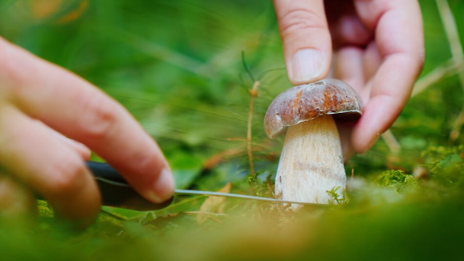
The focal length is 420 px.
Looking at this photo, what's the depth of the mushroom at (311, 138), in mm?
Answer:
~190 mm
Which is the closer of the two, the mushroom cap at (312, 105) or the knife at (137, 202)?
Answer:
the knife
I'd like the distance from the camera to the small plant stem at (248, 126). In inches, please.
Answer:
~8.5 in
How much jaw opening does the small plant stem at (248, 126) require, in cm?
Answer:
~0.2 cm
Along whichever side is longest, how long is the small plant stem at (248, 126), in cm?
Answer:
~4.9 cm
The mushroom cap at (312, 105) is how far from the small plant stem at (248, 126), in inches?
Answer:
~2.0 in
